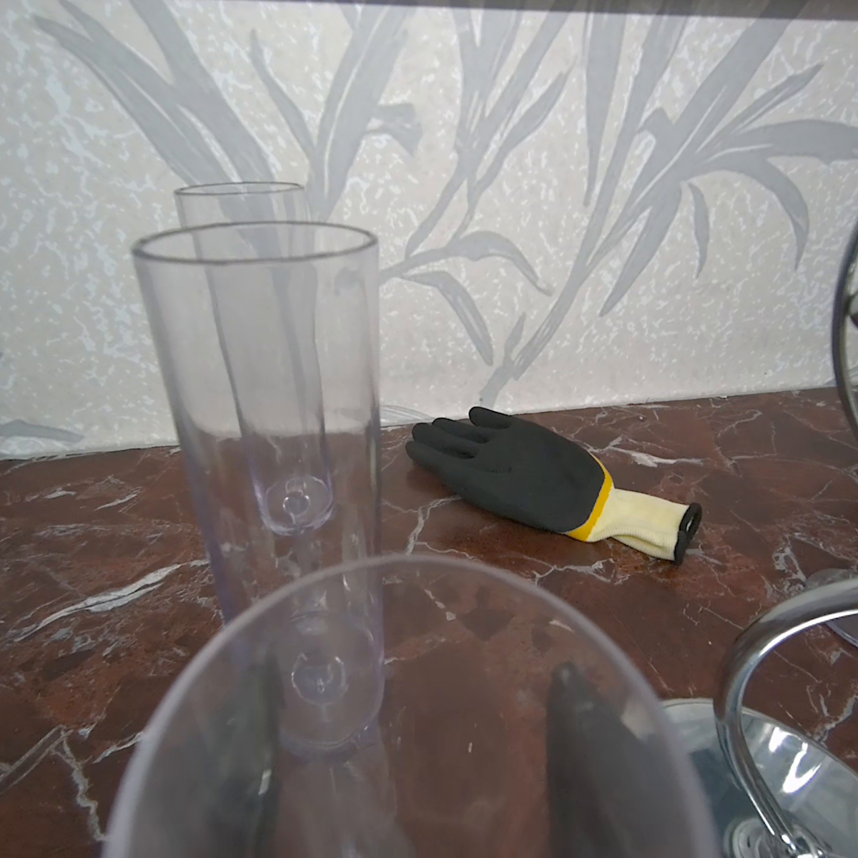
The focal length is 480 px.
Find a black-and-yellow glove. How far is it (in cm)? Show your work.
Location: (508, 462)
Edges: (413, 429), (692, 536)
Size in pixels = √((692 − 413)² + (536 − 429)²) = 299 px
Real size ≈ 24.8 cm
Distance = focal length × real size / size in pixels = 480 × 24.8 / 299 = 39.8 cm
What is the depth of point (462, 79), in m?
0.426
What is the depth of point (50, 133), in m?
0.395
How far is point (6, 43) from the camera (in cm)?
36.5
